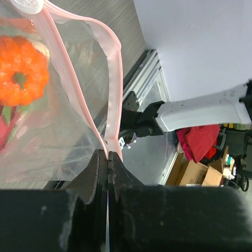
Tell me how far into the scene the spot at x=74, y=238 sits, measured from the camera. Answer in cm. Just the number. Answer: 3.7
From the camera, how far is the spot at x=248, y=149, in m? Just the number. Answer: 4.222
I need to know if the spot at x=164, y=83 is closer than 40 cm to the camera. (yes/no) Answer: No
